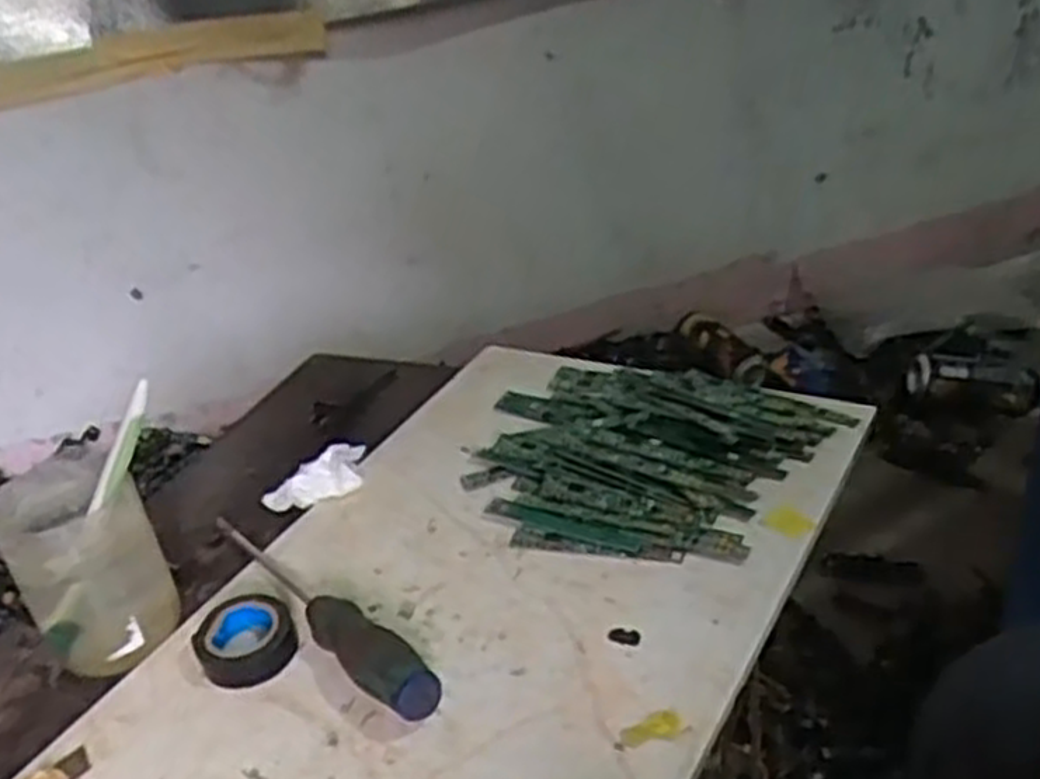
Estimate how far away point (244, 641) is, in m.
0.551
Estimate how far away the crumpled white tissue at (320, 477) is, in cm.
67.9
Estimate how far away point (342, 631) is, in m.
0.559
